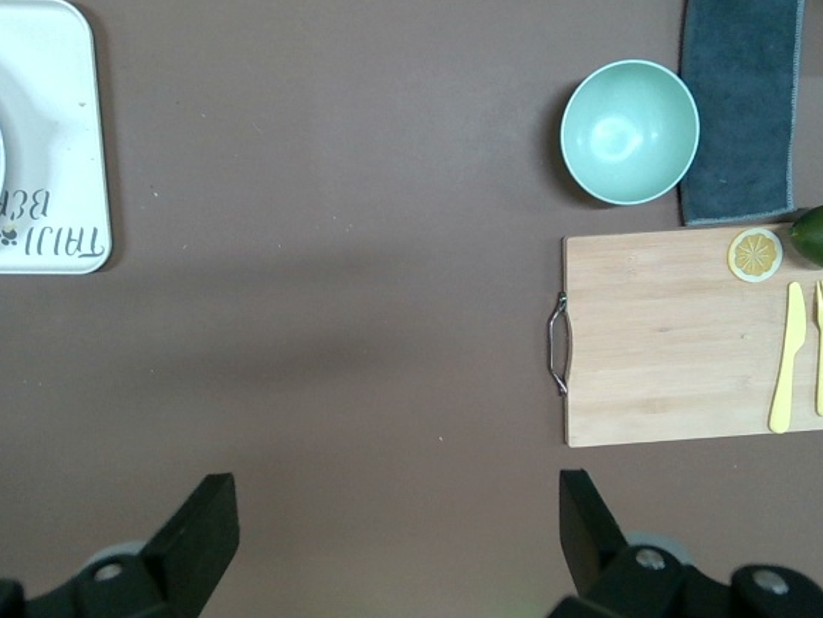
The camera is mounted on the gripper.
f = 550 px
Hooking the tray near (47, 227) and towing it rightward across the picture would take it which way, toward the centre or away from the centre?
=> Toward the centre.
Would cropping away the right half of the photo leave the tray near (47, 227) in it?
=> Yes.
